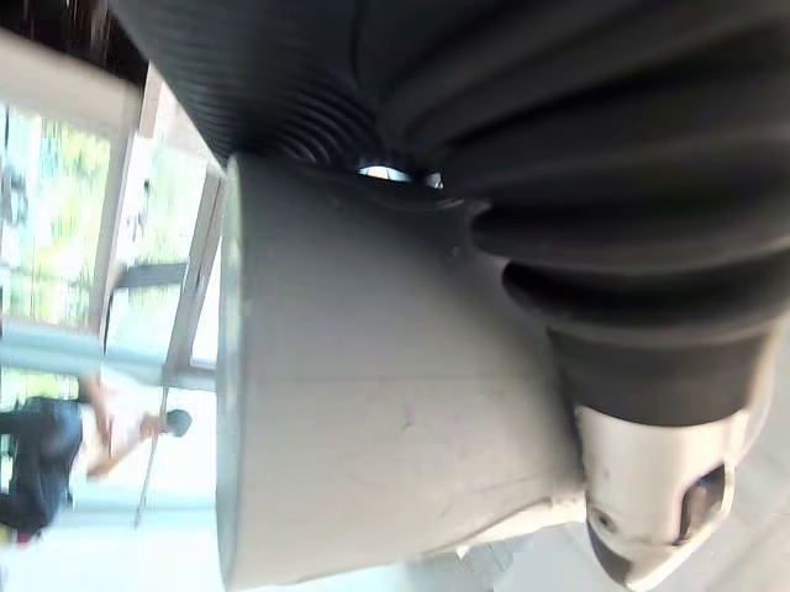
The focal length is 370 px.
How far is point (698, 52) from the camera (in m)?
0.034
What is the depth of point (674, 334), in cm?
5.0
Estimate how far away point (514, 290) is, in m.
0.066
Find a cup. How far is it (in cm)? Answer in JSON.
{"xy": [370, 406], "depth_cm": 6.1}
